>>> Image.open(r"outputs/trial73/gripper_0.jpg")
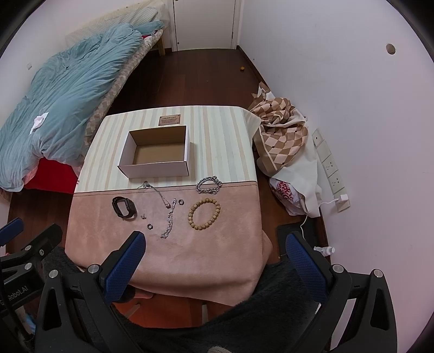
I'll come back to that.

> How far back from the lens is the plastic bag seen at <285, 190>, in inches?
28.8 inches
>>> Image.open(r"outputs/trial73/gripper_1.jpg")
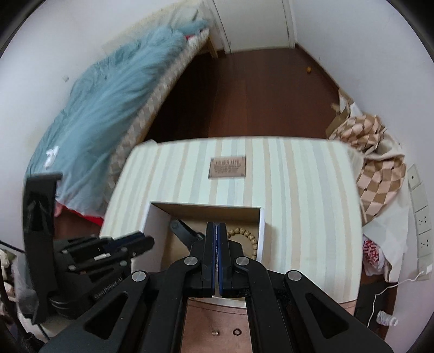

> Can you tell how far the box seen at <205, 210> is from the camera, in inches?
9.5 inches
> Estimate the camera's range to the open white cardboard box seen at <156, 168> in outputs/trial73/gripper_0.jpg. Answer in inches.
15.6 inches
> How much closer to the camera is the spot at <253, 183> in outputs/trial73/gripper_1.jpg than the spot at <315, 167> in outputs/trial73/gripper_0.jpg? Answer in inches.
18.5 inches
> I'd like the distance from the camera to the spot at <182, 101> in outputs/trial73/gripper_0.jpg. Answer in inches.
49.2 inches
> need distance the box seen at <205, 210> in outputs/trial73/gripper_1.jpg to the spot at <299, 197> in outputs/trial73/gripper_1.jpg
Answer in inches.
6.3 inches
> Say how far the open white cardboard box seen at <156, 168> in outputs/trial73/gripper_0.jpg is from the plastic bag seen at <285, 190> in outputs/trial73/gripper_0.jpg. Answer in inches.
22.9 inches
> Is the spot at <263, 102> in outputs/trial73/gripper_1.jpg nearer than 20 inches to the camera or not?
no
